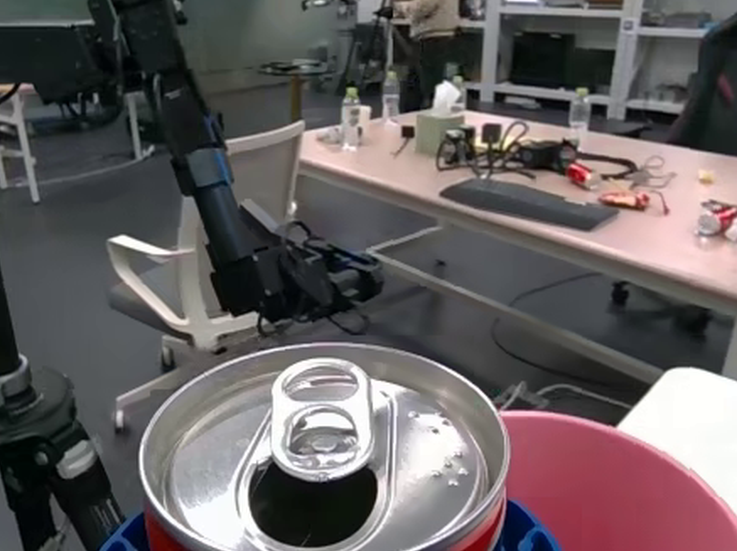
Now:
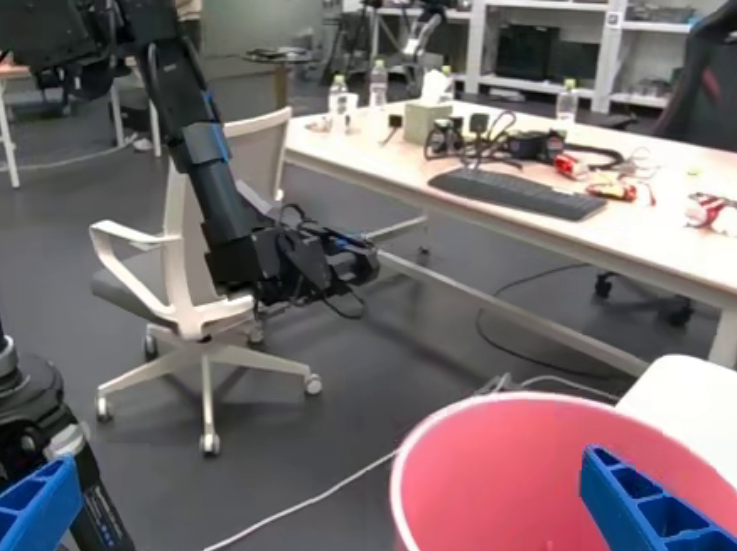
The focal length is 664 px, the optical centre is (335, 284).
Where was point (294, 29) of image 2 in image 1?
[309, 41]
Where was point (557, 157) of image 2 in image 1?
[570, 166]
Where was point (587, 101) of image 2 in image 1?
[603, 108]
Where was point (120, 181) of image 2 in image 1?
[137, 193]
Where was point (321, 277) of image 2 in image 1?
[323, 294]
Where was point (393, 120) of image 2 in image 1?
[406, 131]
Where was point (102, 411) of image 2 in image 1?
[119, 424]
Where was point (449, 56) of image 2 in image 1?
[464, 65]
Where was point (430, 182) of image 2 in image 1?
[442, 193]
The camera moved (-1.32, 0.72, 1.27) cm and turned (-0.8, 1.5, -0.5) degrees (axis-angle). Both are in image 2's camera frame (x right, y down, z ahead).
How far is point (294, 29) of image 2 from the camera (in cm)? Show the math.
Match in image 1: (309, 41)
Lens distortion: small
With the camera's turn undone = (309, 41) rotated by (0.8, -1.5, 0.5) degrees = (294, 30)
Shift in y = 30 - 29 = 1 px, too small to triangulate
Depth ~ 774.3 cm
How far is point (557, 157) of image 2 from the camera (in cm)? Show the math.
Match in image 1: (570, 166)
Lens distortion: small
With the camera's turn undone = (570, 166) rotated by (0.8, -1.5, 0.5) degrees = (552, 159)
Shift in x = 552 - 557 = -5 px, too small to triangulate
Depth ~ 194.6 cm
